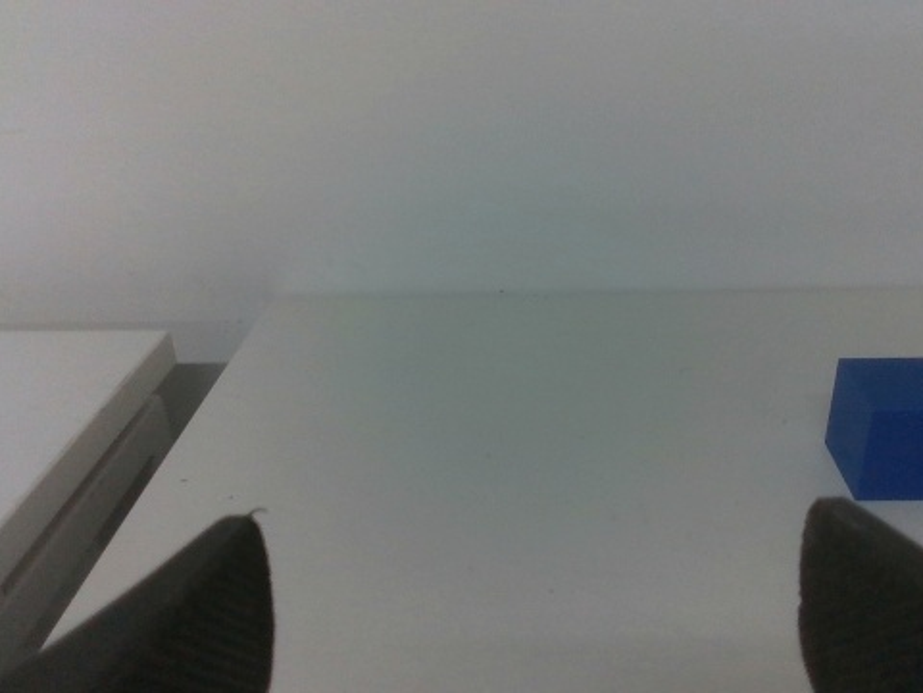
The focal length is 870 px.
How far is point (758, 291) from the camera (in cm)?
63.4
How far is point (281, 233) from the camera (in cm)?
63.2
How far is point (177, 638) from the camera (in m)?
0.091
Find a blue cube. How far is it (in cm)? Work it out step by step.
Pixel: (906, 412)
Edge pixels: (904, 359), (904, 499)
Span in pixels = 499 - 359 = 140 px
Real span ≈ 6.8 cm
Distance = focal length · real span / span in pixels = 870 · 6.8 / 140 = 42.3 cm
